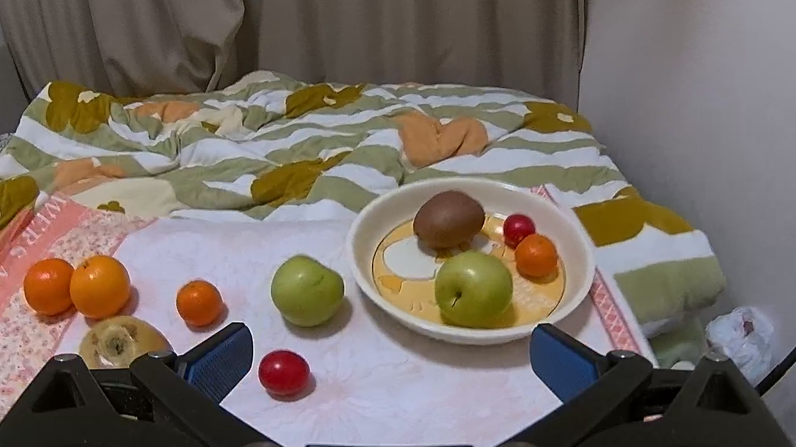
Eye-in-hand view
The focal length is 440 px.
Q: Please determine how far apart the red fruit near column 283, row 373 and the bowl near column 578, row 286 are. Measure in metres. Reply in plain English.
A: The vector from the red fruit near column 283, row 373 to the bowl near column 578, row 286 has a length of 0.223 metres.
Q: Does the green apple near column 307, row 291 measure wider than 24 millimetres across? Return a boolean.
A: true
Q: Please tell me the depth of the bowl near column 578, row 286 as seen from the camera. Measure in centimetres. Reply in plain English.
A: The camera sees the bowl near column 578, row 286 at a depth of 31.0 centimetres.
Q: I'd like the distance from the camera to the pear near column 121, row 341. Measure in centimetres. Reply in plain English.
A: In this image, the depth of the pear near column 121, row 341 is roughly 23.2 centimetres.
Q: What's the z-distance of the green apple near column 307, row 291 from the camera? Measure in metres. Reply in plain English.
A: The green apple near column 307, row 291 lies at roughly 0.297 metres from the camera.
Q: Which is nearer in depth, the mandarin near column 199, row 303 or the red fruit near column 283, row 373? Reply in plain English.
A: Of the mandarin near column 199, row 303 and the red fruit near column 283, row 373, the one in front from the camera's view is the red fruit.
